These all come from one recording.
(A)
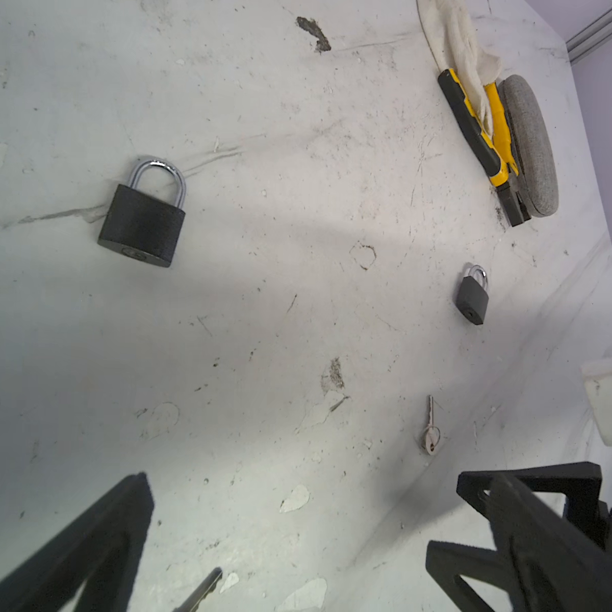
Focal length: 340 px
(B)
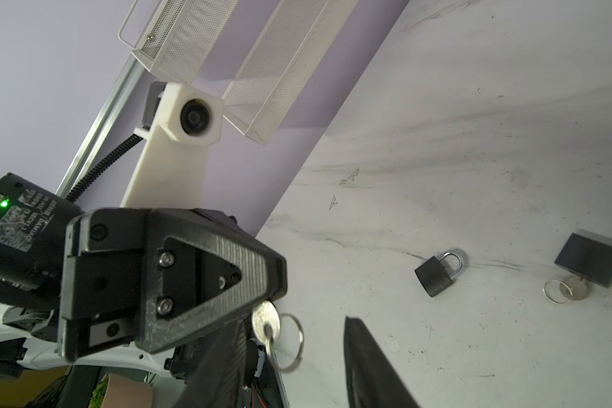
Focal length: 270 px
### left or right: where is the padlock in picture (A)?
left

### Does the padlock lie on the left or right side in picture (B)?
right

